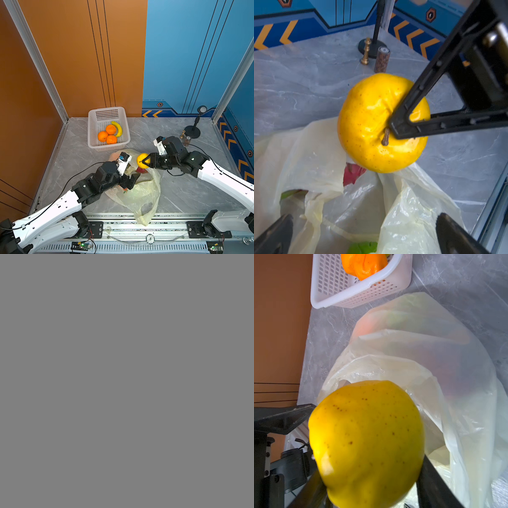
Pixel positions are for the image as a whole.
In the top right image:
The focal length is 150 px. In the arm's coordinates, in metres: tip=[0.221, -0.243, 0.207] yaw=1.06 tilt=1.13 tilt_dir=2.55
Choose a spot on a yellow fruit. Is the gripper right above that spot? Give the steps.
Yellow fruit: pixel (374, 123)
Going straight down, the gripper lands at: (344, 245)
Offset right in the picture ≈ 0.002 m
Offset up in the picture ≈ 0.054 m
Picture right, in the arm's axes = (cos(yaw), sin(yaw)) = (cos(1.06), sin(1.06)) = (0.489, 0.872)
Picture up, in the arm's axes = (-sin(yaw), cos(yaw)) = (-0.872, 0.489)
Move = offset right · picture right + offset up · picture up = 0.002 · (0.489, 0.872) + 0.054 · (-0.872, 0.489) = (-0.046, 0.028) m
Target = tip + move = (0.221, -0.243) + (-0.046, 0.028) = (0.175, -0.215) m
Distance to move = √((-0.046)² + 0.028²) = 0.054 m
Lined up (within 0.02 m)? 0.054 ≥ 0.02, so no
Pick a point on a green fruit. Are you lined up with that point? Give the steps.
Green fruit: pixel (361, 247)
Going straight down, the gripper lands at: (344, 245)
Offset right in the picture ≈ 0.024 m
Offset up in the picture ≈ -0.002 m
Picture right, in the arm's axes = (cos(yaw), sin(yaw)) = (cos(1.06), sin(1.06)) = (0.489, 0.872)
Picture up, in the arm's axes = (-sin(yaw), cos(yaw)) = (-0.872, 0.489)
Move = offset right · picture right + offset up · picture up = 0.024 · (0.489, 0.872) + (-0.002) · (-0.872, 0.489) = (0.013, 0.020) m
Target = tip + move = (0.221, -0.243) + (0.013, 0.020) = (0.234, -0.223) m
Distance to move = √(0.013² + 0.020²) = 0.024 m
Lined up (within 0.02 m)? 0.024 ≥ 0.02, so no
